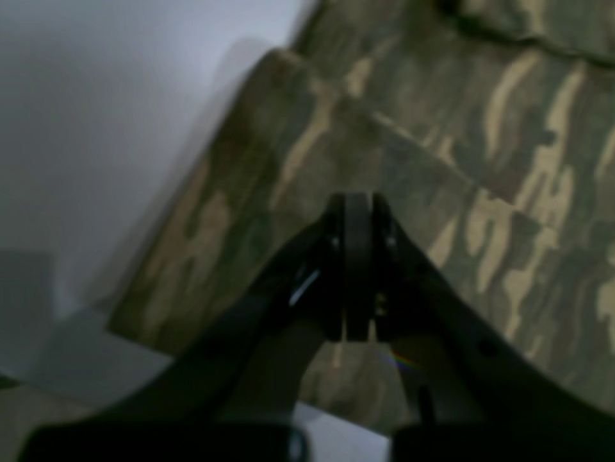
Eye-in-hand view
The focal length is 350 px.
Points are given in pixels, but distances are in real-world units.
Let me check the distance from pixel <236, 83> to pixel <209, 76>.
=> 11 millimetres
Depth of pixel <236, 83> from the viewer?
(A) 75 millimetres (B) 147 millimetres
=> B
How far from pixel <4, 241> is pixel <481, 362>?
(A) 586 millimetres (B) 302 millimetres (C) 156 millimetres
=> C
Pixel <605, 351> is how far from the camera?
(A) 454 millimetres (B) 280 millimetres (C) 737 millimetres (D) 173 millimetres
=> D
In this picture, how far from the camera is pixel <459, 137>?
(A) 161 millimetres (B) 294 millimetres (C) 538 millimetres
=> A
Depth ordering question: pixel <481, 362> in front of pixel <368, 162> relative to the camera?
(A) No (B) Yes
=> B
